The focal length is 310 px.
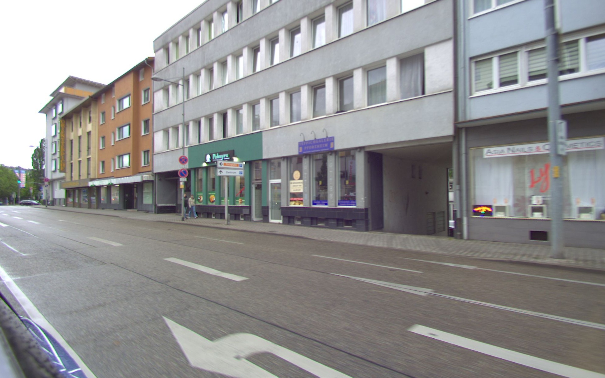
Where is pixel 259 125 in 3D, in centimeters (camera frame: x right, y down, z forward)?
(-239, -374, 1938)

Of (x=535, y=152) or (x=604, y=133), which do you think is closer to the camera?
(x=604, y=133)

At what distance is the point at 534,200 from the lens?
10.1 m

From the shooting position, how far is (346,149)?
1431cm

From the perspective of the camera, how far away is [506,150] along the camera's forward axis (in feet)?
33.8

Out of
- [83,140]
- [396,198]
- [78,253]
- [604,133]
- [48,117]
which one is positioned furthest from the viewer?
[48,117]

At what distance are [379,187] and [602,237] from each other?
7.52 meters

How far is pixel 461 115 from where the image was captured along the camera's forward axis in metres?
11.2

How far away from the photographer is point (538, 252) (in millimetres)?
8612

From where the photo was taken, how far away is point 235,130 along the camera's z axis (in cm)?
1996

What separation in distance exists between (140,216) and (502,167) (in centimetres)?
2610

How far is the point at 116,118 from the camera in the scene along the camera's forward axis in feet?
104

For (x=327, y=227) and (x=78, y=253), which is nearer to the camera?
(x=78, y=253)

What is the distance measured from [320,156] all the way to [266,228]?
16.7ft

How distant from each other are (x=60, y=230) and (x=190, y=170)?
9816 mm

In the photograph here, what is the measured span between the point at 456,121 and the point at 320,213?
698 cm

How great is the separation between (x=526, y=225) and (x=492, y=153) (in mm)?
2450

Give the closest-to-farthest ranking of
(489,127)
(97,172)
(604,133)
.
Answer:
(604,133)
(489,127)
(97,172)

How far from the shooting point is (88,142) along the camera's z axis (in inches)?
1585

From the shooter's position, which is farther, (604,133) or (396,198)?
(396,198)

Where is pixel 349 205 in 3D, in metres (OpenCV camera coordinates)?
(2.34, 0.77, 14.27)

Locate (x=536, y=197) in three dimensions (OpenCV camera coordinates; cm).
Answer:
(750, 29, 988)

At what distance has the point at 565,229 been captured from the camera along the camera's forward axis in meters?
9.26
